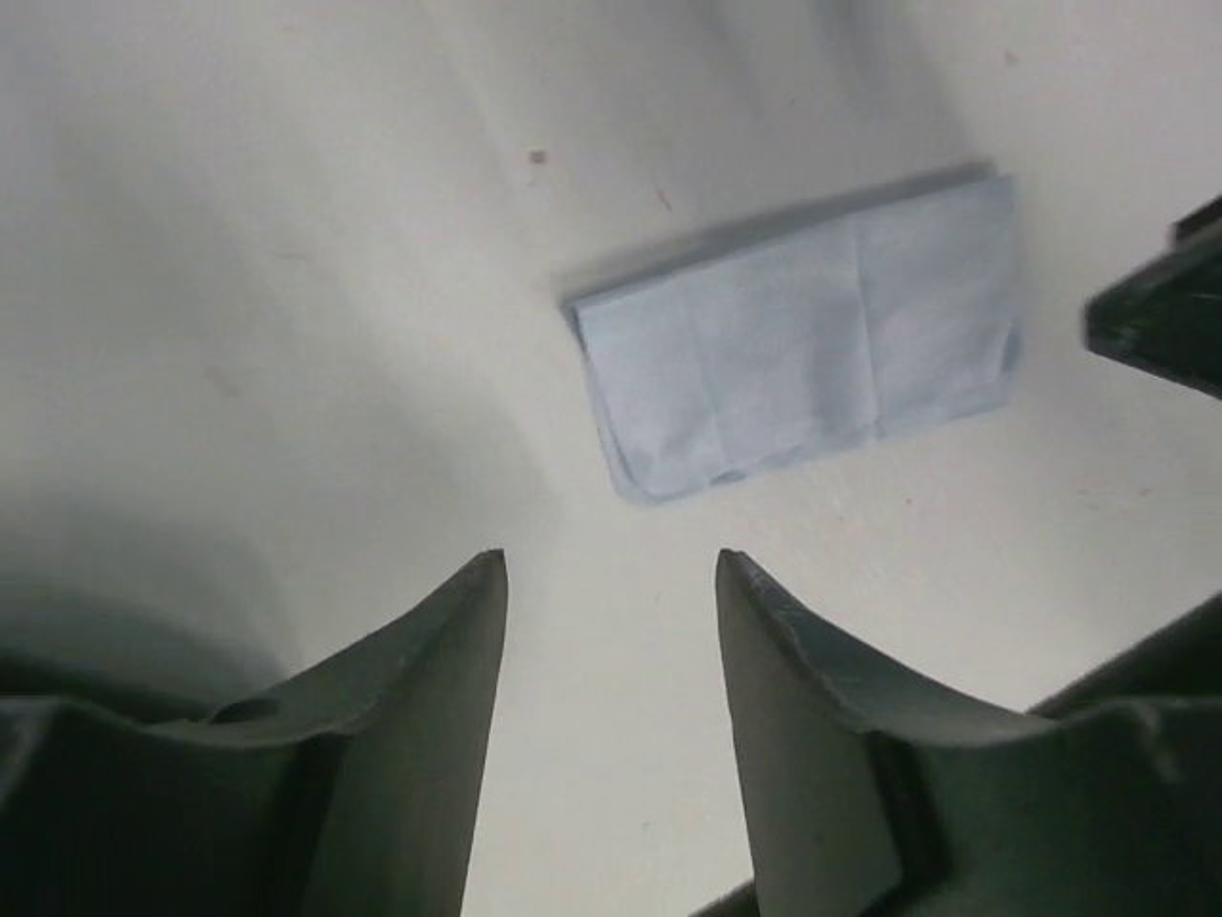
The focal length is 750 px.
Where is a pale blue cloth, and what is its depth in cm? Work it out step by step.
Location: (860, 329)
Opposite edges: (595, 403), (1018, 285)
Size in the image = √((1018 - 595)² + (403 - 285)²) = 439 px
True size ≈ 13.9 cm
Distance = focal length × true size / size in the image = 750 × 13.9 / 439 = 23.7 cm
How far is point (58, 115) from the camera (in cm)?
18.0
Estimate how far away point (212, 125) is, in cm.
18.6
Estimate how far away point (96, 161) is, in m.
0.18
